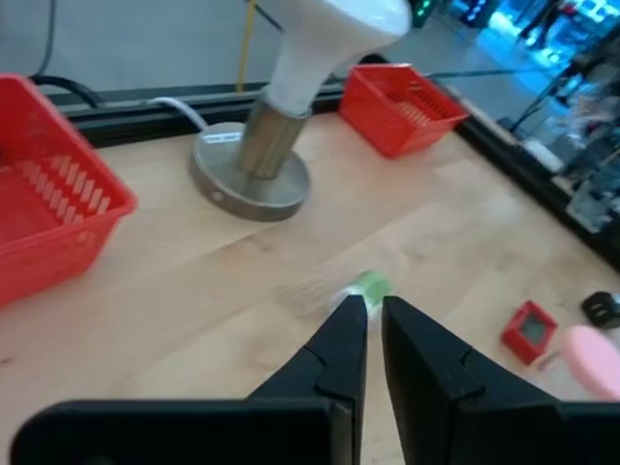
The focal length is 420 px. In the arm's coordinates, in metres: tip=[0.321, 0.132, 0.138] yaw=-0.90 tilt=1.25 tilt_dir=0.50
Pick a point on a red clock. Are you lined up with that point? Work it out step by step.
Red clock: pixel (530, 328)
Spot straight below the gripper: below the picture
Error right in the picture ≈ 0.243 m
Error up in the picture ≈ 0.155 m
Picture right, in the arm's axes = (cos(yaw), sin(yaw)) = (cos(-0.90), sin(-0.90)) = (0.622, -0.783)
Picture up, in the arm's axes = (-sin(yaw), cos(yaw)) = (0.783, 0.622)
Move = error right × picture right + error up × picture up = 0.243 × (0.622, -0.783) + 0.155 × (0.783, 0.622) = (0.273, -0.094) m
Goal = tip + move = (0.321, 0.132) + (0.273, -0.094) = (0.594, 0.038) m
Distance to move = √(0.273² + (-0.094)²) = 0.289 m
Lined up (within 0.02 m)? 0.289 ≥ 0.02, so no
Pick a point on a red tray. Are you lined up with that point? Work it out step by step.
Red tray: pixel (25, 200)
Spot straight below the gripper: below the picture
Error right in the picture ≈ -0.144 m
Error up in the picture ≈ 0.124 m
Picture right, in the arm's axes = (cos(yaw), sin(yaw)) = (cos(-0.90), sin(-0.90)) = (0.622, -0.783)
Picture up, in the arm's axes = (-sin(yaw), cos(yaw)) = (0.783, 0.622)
Move = error right × picture right + error up × picture up = -0.144 × (0.622, -0.783) + 0.124 × (0.783, 0.622) = (0.008, 0.190) m
Goal = tip + move = (0.321, 0.132) + (0.008, 0.190) = (0.329, 0.322) m
Distance to move = √(0.008² + 0.190²) = 0.190 m
Lined up (within 0.02 m)? 0.190 ≥ 0.02, so no
